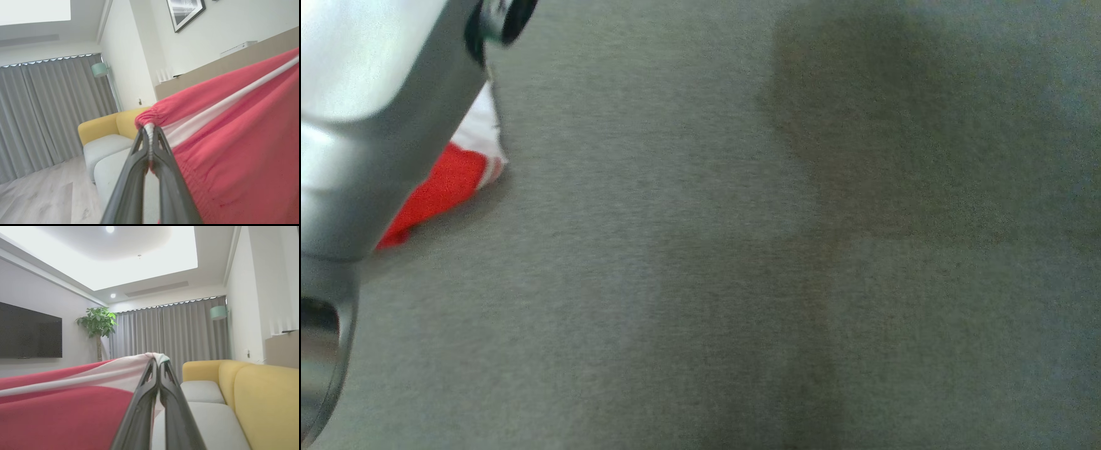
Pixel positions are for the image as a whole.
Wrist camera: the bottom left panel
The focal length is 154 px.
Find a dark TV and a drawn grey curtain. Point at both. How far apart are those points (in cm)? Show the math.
Dark TV: pixel (14, 328), depth ≈ 197.6 cm
Drawn grey curtain: pixel (176, 331), depth ≈ 361.3 cm
Gap in the image plane ≈ 234.8 cm
Depth gap = 361.3 - 197.6 = 163.7 cm
Distance = sqrt(gap in the image plane^2 + depth gap^2) = sqrt(234.8^2 + 163.7^2) = 286.2 cm
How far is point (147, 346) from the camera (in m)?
3.790
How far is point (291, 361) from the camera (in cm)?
95.9
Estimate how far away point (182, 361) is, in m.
3.524
